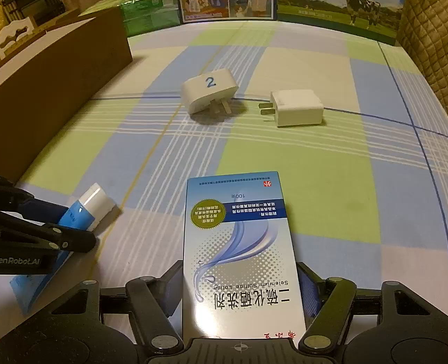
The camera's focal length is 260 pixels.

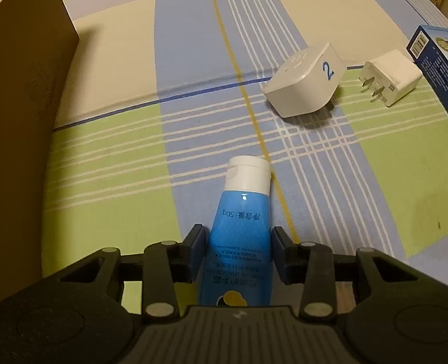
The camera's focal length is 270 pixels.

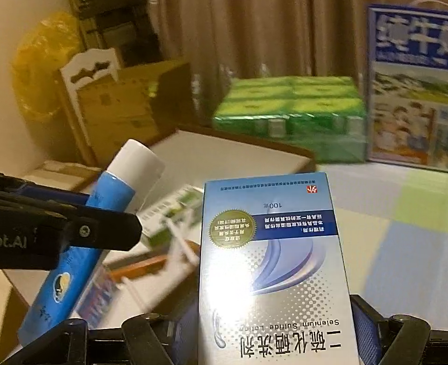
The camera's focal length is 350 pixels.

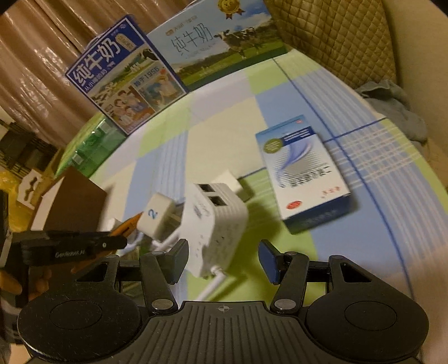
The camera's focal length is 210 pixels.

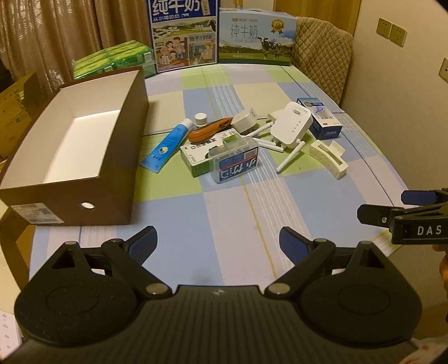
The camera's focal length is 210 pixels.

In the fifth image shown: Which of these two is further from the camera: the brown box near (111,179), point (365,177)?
point (365,177)

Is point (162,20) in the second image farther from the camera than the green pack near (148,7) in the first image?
No

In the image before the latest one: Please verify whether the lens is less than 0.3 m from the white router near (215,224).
Yes

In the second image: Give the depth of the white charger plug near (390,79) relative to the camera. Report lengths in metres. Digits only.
0.185

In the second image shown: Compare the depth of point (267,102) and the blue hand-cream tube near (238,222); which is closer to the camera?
blue hand-cream tube near (238,222)

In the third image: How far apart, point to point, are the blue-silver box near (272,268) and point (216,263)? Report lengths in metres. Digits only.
0.022

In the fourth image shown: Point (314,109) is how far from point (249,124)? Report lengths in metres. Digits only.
0.106

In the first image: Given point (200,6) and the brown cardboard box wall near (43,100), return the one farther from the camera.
point (200,6)

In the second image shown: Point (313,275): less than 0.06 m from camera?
No

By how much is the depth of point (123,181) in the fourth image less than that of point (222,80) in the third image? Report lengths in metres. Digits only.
1.383

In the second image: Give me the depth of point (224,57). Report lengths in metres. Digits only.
0.227

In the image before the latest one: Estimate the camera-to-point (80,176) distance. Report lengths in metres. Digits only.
0.381

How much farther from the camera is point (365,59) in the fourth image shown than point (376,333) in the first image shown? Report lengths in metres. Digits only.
0.402

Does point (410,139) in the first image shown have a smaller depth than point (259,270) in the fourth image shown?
No

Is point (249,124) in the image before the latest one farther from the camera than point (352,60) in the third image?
No

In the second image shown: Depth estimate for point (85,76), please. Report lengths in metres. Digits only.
0.227

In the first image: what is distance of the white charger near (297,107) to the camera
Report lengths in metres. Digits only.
0.257

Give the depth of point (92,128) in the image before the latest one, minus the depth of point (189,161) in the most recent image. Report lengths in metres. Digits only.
0.160

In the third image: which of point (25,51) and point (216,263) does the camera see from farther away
point (25,51)

